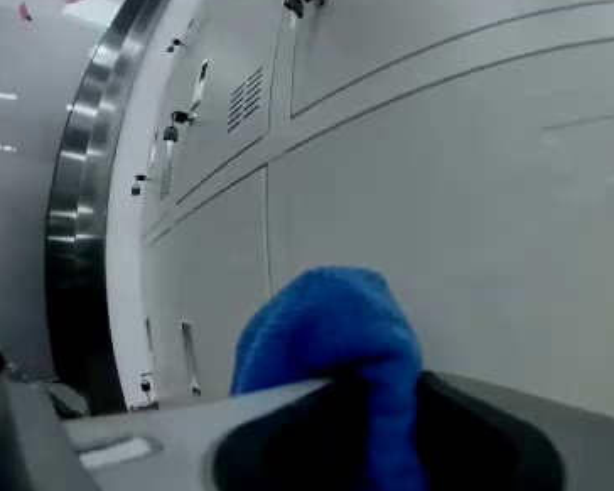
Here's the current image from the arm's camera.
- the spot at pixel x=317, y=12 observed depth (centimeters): 21.1
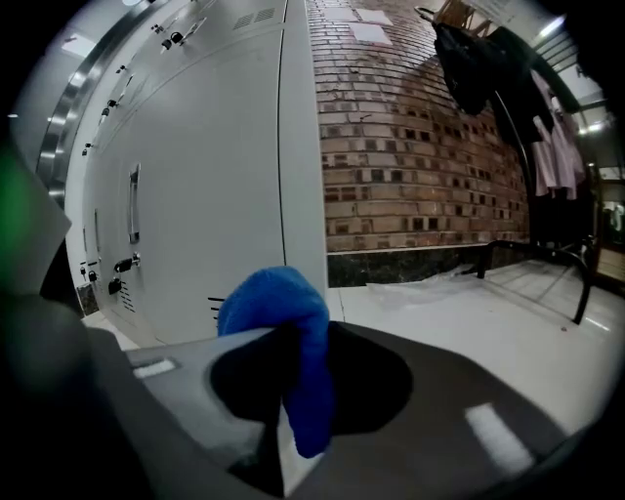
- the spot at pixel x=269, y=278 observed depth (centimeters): 8.8
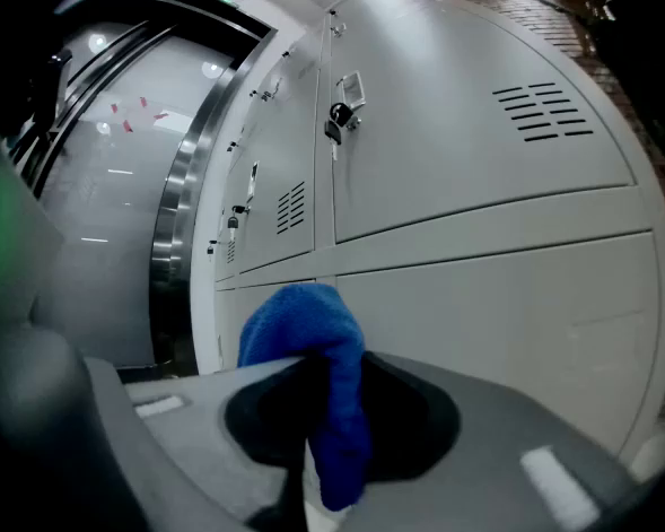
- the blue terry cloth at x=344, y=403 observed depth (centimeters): 8.8
